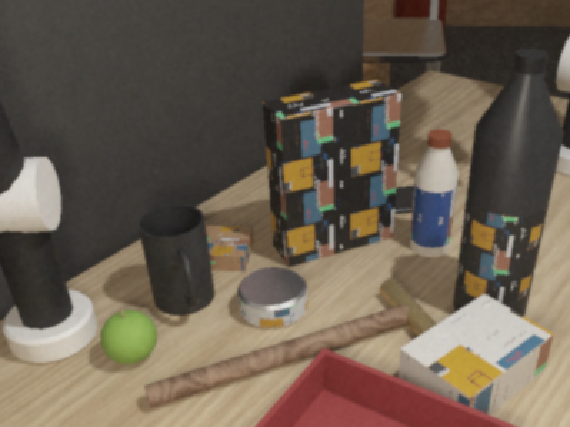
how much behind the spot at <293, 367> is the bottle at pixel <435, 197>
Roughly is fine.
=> The bottle at pixel <435, 197> is farther by 122 mm.
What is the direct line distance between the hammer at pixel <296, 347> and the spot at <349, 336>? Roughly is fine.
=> 64 mm or so.
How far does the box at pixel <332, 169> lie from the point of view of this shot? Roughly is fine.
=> 834 mm, roughly.
